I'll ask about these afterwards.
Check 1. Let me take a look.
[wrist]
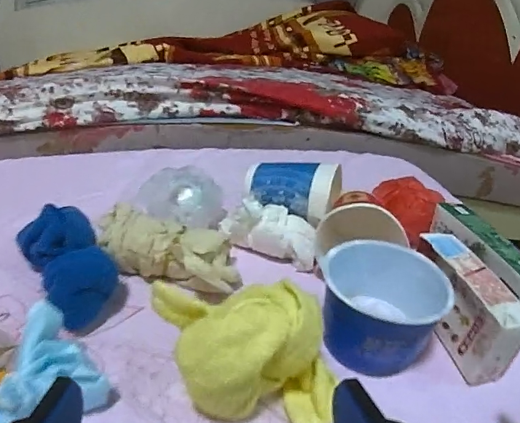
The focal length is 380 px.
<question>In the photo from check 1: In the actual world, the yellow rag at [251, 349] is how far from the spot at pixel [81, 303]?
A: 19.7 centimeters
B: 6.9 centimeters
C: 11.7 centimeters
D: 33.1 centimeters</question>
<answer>C</answer>
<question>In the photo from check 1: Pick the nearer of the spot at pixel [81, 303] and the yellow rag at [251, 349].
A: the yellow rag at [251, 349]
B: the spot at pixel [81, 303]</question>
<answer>A</answer>
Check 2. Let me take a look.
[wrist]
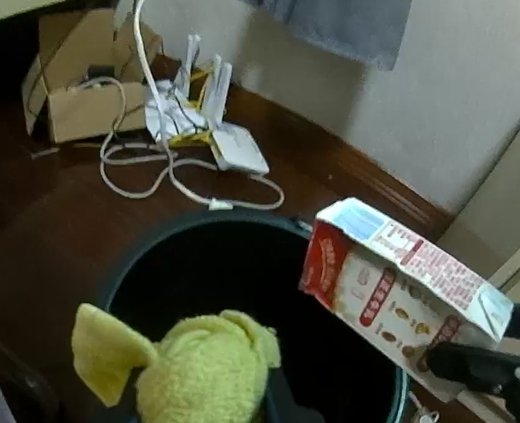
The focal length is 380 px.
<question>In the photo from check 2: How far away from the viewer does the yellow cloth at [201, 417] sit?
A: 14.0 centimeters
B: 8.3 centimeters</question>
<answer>B</answer>
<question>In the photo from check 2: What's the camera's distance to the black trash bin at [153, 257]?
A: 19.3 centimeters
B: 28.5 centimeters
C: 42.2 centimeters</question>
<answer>B</answer>
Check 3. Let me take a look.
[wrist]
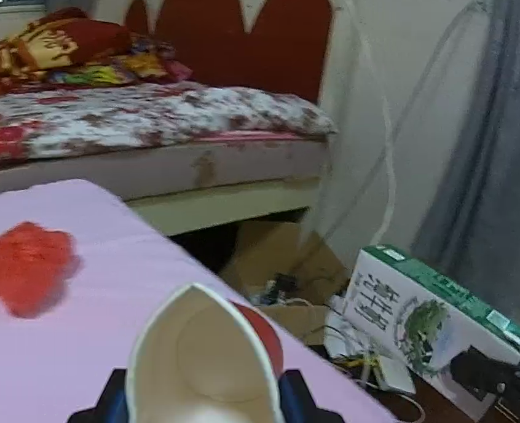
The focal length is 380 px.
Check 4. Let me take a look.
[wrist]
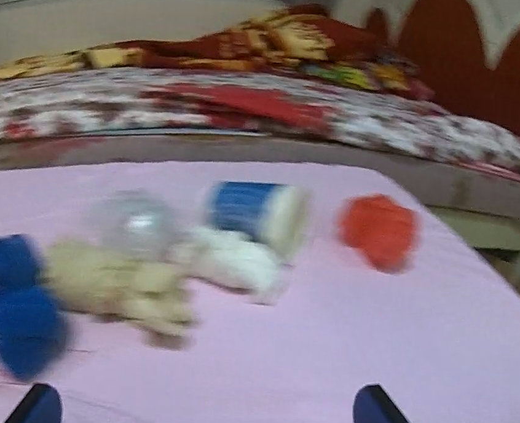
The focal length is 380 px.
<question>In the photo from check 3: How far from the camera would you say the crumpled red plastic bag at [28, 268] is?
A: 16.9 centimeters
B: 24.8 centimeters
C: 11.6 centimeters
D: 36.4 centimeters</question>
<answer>B</answer>
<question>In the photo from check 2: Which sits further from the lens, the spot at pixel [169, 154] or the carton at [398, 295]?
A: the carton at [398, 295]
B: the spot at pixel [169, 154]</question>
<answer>B</answer>
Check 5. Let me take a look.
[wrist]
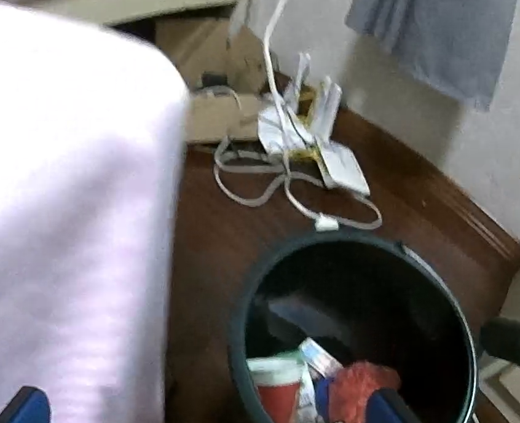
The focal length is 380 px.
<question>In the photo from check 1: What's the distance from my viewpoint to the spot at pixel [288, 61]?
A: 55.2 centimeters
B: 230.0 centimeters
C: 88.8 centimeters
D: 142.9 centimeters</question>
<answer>D</answer>
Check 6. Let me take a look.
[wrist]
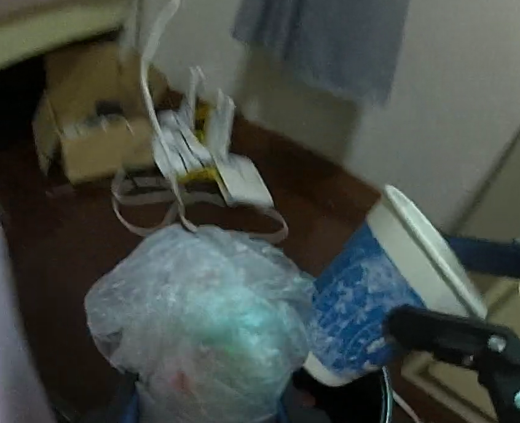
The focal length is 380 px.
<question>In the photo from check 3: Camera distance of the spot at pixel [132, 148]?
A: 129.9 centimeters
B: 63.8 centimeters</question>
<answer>B</answer>
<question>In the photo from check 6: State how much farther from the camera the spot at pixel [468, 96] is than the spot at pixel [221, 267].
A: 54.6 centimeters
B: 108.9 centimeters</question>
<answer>A</answer>
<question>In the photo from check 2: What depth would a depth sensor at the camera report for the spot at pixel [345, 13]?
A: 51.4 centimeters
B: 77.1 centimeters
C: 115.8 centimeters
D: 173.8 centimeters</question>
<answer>A</answer>
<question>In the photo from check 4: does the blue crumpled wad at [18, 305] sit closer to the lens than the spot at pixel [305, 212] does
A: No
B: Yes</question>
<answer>B</answer>
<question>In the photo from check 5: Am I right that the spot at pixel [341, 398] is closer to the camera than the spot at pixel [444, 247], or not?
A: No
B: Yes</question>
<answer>B</answer>
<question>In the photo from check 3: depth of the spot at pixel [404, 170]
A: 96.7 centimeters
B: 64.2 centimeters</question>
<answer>A</answer>
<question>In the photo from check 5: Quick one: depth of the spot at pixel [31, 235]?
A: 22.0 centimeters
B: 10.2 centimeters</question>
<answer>B</answer>
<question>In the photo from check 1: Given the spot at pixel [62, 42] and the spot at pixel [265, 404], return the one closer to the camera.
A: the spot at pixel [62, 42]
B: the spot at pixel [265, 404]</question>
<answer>B</answer>
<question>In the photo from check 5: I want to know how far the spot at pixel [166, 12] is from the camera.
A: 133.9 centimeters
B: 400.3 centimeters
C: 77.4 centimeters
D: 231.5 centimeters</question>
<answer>C</answer>
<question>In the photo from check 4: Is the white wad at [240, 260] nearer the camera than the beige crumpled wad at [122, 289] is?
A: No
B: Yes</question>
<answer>A</answer>
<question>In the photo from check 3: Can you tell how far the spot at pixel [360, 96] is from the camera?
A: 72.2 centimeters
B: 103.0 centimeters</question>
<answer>B</answer>
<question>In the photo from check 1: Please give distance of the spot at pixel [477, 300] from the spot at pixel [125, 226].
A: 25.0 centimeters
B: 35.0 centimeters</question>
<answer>A</answer>
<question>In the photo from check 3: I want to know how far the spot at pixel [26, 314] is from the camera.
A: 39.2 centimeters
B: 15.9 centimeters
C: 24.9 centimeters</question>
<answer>C</answer>
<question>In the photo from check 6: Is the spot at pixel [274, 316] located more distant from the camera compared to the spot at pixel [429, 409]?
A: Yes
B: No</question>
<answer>B</answer>
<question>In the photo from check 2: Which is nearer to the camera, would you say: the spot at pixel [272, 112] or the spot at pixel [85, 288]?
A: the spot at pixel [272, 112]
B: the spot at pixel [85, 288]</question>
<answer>B</answer>
